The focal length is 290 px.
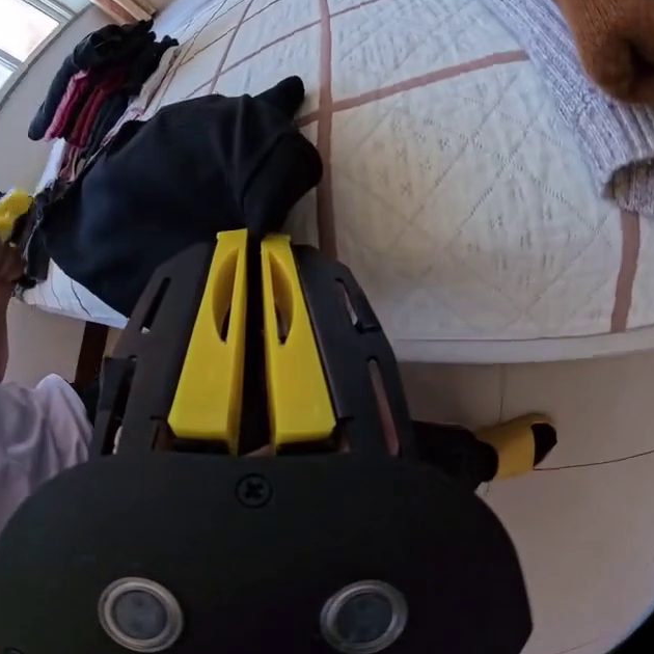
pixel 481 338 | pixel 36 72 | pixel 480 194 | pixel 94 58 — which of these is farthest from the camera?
pixel 36 72

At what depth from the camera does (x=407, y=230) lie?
0.17 metres

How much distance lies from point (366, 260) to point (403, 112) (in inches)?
4.26

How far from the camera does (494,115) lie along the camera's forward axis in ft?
0.44

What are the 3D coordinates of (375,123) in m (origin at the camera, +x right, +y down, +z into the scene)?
(0.041, -0.141, 0.174)

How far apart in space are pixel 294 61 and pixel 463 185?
0.800 ft

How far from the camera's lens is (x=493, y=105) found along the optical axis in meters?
0.14

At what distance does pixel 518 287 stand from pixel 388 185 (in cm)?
10.1

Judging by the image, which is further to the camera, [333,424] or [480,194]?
[480,194]

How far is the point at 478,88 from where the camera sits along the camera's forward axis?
0.14 metres

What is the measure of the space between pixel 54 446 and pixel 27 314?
1.43m

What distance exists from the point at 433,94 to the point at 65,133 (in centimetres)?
86.7

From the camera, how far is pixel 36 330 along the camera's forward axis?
1054 millimetres

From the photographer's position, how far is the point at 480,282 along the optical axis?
16.4 cm

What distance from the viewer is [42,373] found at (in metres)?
1.09

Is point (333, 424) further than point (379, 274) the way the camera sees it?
No

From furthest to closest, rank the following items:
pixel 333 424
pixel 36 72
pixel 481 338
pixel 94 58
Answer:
pixel 36 72 → pixel 94 58 → pixel 481 338 → pixel 333 424

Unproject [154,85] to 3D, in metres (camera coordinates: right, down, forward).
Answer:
(-0.373, -0.542, 0.423)

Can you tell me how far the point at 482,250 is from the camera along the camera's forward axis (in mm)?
154

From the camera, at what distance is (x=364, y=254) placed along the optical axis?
0.19 metres

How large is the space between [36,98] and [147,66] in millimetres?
1331

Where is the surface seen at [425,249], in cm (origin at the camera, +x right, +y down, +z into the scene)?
(6.1, -4.4, 16.9)

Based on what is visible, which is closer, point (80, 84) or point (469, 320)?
point (469, 320)
